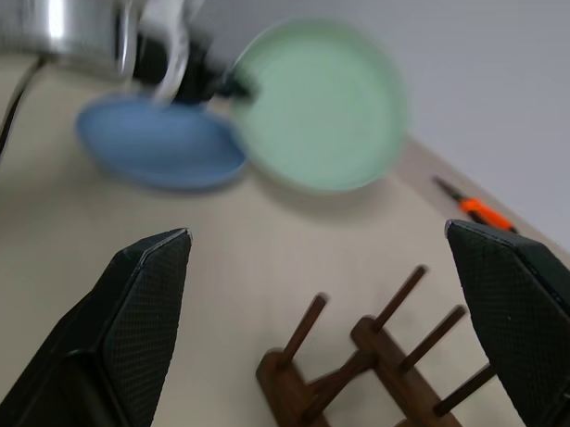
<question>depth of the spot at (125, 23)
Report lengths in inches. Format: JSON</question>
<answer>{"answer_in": 10.6}</answer>
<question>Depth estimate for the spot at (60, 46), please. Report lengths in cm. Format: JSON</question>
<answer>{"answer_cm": 23.8}</answer>
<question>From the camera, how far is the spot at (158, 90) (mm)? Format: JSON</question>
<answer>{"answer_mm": 312}</answer>
